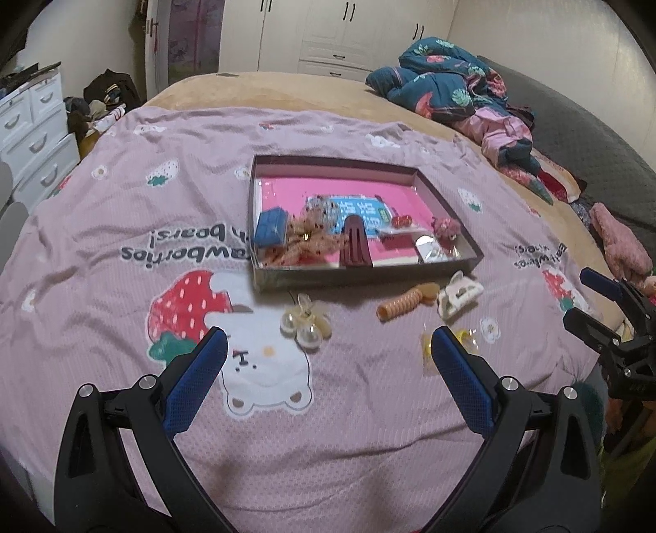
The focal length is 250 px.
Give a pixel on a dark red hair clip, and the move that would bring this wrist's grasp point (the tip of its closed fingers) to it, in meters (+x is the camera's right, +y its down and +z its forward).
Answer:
(357, 246), offset (0.034, -0.052, 0.160)

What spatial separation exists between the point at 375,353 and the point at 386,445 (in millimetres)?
89

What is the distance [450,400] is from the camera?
0.198 metres

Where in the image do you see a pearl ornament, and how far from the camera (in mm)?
(304, 322), 216 mm

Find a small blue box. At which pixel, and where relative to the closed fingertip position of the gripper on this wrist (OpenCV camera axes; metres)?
(271, 228), offset (-0.059, -0.070, 0.130)

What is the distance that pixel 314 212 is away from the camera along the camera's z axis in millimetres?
291

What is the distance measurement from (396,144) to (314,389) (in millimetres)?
594

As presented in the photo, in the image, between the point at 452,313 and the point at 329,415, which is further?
the point at 452,313

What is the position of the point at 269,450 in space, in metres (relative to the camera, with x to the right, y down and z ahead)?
(-0.044, 0.142, 0.147)

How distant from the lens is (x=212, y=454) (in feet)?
0.438

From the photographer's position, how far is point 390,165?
42.9 centimetres

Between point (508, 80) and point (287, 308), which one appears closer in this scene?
point (287, 308)

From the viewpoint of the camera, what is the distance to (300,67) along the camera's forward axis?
1.970 metres

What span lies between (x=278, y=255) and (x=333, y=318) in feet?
0.292

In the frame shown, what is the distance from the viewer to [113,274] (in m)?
0.211

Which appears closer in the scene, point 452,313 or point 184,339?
point 184,339

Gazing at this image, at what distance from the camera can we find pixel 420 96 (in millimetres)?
984

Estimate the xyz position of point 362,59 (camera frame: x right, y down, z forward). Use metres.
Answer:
(0.358, -2.106, 1.989)

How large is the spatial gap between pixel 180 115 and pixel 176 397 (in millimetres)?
698

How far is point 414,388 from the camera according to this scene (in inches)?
8.09
